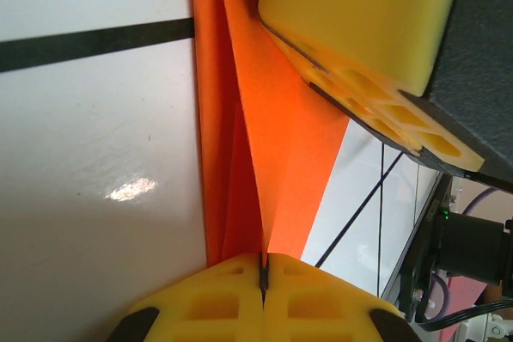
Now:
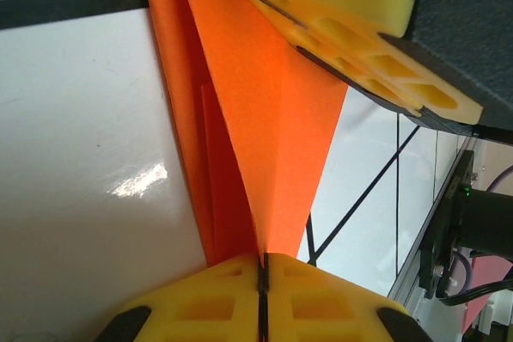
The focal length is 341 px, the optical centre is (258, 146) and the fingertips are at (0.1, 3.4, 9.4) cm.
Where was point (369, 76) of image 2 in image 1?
[375, 117]
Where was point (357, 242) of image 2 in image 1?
[342, 268]
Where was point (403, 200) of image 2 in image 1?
[385, 224]
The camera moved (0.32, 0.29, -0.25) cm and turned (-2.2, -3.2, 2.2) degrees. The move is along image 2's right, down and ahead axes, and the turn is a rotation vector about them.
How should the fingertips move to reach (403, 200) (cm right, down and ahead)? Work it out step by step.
Same point in image 1: (385, 224)
Lens distortion: small
With the camera's turn undone = (385, 224) rotated by (2.2, 3.2, -2.2) degrees = (409, 207)
Shift in y = 207 - 200 = 7 px, too small to triangulate
Estimated depth ≈ 22.6 cm
Right of the camera = (x - centre x) × depth / focal length = (403 - 258) × 22.6 / 341 = 9.6 cm
Down from the camera = (y - centre y) × depth / focal length = (200 - 146) × 22.6 / 341 = 3.6 cm
From the fingertips = (right, down, depth) - fingertips = (9.6, 3.6, 22.6) - (0.1, 3.4, 9.4) = (9.5, 0.2, 13.2) cm
Between the fingers? no
